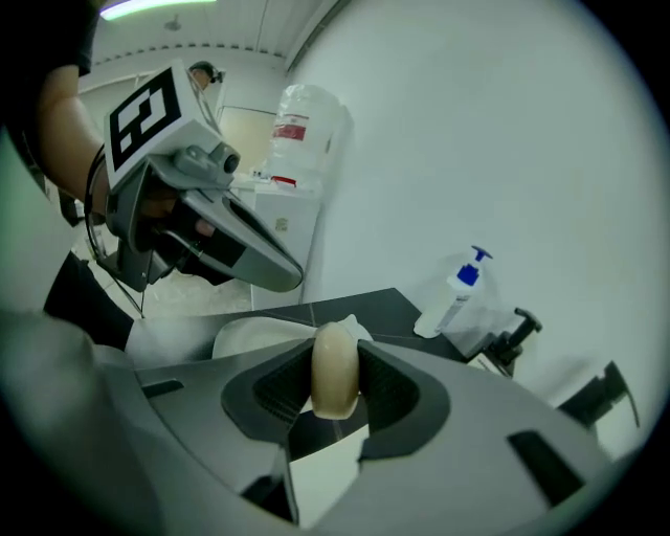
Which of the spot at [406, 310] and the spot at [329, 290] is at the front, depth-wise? The spot at [406, 310].
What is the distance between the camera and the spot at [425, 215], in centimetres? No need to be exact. Approx. 30 cm.
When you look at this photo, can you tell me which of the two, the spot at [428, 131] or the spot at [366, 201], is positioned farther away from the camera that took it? The spot at [366, 201].
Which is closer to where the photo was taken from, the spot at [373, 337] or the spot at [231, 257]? The spot at [231, 257].
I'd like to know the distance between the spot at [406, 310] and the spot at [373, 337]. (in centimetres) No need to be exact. Approx. 12 cm.
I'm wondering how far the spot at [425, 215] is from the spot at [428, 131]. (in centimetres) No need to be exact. Approx. 20 cm.
